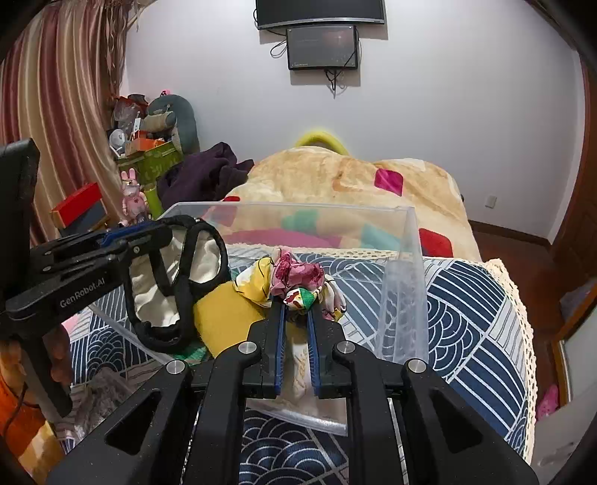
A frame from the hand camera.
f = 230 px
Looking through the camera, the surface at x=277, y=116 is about 1.310 m away.
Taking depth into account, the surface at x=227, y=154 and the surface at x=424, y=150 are 1.159 m apart.
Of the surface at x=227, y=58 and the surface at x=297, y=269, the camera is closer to the surface at x=297, y=269.
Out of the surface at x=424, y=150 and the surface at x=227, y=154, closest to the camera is the surface at x=227, y=154.
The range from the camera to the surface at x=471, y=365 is 0.116 m.
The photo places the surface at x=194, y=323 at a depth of 0.135 m.
